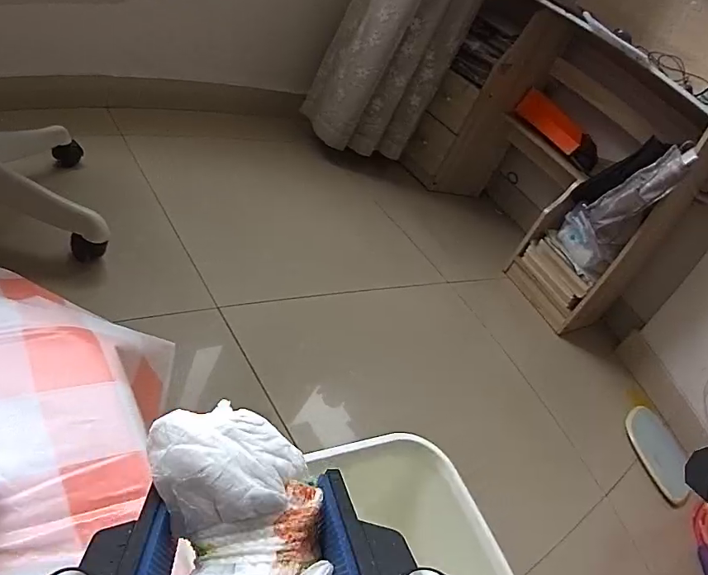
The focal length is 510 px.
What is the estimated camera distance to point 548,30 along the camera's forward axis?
132.6 centimetres

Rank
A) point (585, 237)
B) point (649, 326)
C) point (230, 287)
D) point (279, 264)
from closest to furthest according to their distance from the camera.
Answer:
point (230, 287)
point (279, 264)
point (585, 237)
point (649, 326)

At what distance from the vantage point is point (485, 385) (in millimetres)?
958

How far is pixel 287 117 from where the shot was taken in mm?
1516

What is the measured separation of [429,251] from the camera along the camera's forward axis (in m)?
1.259

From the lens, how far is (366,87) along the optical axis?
127.9 centimetres

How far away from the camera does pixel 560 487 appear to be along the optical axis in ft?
2.775

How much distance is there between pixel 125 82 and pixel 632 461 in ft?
5.067

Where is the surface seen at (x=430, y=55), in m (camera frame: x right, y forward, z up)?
(0.236, 1.306, 0.642)

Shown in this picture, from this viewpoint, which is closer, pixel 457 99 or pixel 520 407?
pixel 520 407

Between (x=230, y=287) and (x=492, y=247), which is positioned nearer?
(x=230, y=287)

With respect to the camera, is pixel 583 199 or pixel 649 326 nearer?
pixel 583 199

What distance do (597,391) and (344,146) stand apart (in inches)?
36.54

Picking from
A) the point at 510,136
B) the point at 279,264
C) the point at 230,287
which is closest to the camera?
the point at 230,287

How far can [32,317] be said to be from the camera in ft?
1.030

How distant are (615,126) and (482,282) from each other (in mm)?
709

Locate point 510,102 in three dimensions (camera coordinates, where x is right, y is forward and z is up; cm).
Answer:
(50.4, 147.4, 58.2)

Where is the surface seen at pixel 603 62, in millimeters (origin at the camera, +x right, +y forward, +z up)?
(815, 1364, 723)

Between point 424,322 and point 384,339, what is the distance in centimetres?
13.5

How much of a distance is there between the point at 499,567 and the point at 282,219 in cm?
86.0

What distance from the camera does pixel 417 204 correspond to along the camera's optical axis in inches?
57.06

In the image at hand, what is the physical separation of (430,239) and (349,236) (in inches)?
10.73

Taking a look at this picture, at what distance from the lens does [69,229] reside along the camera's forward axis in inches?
26.41
